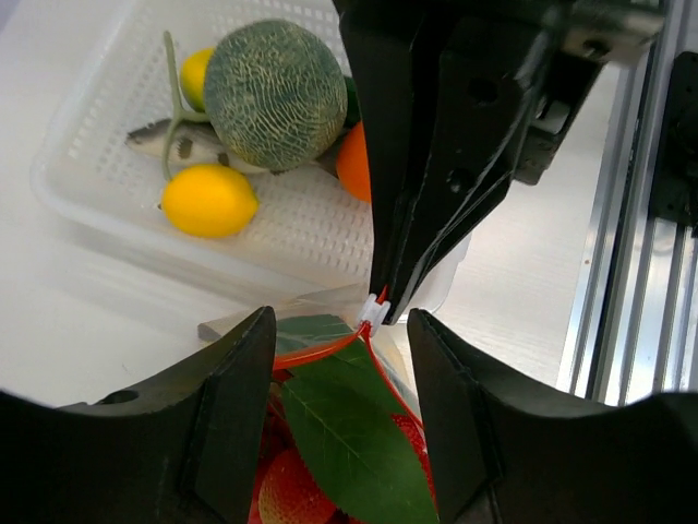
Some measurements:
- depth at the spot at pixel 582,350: 15.6 inches
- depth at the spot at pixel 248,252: 16.7 inches
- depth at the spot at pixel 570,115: 5.3 inches
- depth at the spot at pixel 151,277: 16.6 inches
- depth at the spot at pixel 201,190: 14.6 inches
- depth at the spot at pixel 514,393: 3.1 inches
